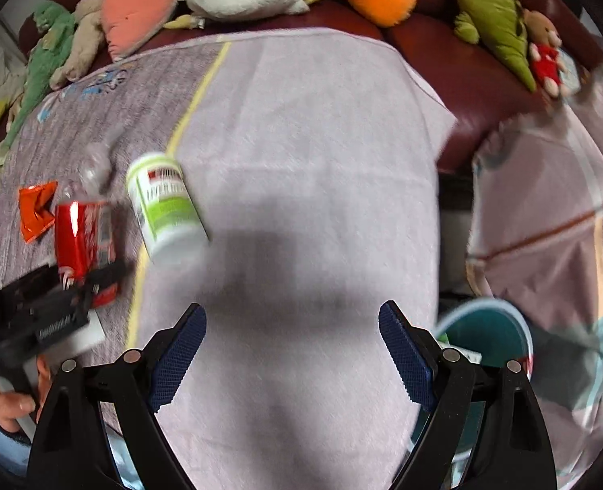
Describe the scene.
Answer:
A surface covered with a greyish cloth holds a white and green container, a red can and an orange wrapper, with a second gripper near the can at the left. Plush toys sit on a dark red leather seat along the top, and a teal bin stands at the lower right. Two black gripper fingers with dark blue pads reach in from the bottom.
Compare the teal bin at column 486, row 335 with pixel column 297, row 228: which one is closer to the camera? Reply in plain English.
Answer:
pixel column 297, row 228
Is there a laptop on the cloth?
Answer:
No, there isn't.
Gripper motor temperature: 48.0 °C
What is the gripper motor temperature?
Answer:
48.0 °C
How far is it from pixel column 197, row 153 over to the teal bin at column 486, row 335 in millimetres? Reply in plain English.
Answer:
Looks like 475 mm.
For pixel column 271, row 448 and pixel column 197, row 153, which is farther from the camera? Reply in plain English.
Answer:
pixel column 197, row 153
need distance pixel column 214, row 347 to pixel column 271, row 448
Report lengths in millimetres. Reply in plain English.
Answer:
It comes to 103 mm.
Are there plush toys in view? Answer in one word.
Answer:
Yes
